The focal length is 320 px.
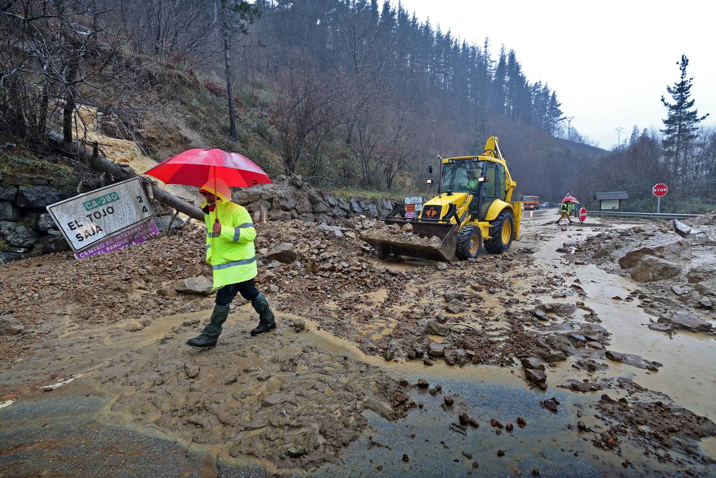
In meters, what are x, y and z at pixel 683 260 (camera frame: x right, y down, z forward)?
(6.23, 0.41, 6.18)

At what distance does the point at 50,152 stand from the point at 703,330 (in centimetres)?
1203

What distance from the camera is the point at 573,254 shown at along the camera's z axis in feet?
30.2

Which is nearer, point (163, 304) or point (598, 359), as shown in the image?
point (598, 359)

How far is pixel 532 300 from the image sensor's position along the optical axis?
17.3 ft

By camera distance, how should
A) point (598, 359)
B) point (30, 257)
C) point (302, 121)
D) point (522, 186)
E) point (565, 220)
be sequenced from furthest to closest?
point (522, 186), point (565, 220), point (302, 121), point (30, 257), point (598, 359)

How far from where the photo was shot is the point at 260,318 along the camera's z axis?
395 cm

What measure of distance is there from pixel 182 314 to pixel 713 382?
613 centimetres

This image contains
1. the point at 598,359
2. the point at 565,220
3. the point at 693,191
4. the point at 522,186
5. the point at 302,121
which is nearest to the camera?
the point at 598,359

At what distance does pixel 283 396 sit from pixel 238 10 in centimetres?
1857

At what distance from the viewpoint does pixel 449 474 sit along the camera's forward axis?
208 centimetres

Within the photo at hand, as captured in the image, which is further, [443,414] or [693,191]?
[693,191]

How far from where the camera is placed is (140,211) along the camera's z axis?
23.1 feet

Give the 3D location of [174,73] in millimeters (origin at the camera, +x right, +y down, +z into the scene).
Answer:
(-7808, -7019, 13727)

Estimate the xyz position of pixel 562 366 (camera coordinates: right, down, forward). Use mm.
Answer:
(2118, 1316, 3348)

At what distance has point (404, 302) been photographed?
5293 mm

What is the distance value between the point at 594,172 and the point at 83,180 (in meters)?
46.9

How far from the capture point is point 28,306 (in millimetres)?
4500

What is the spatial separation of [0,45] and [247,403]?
28.2 ft

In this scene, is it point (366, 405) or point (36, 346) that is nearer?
point (366, 405)

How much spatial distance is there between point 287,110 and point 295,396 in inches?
502

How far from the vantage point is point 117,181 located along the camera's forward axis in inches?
309

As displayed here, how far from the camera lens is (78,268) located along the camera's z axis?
18.5ft
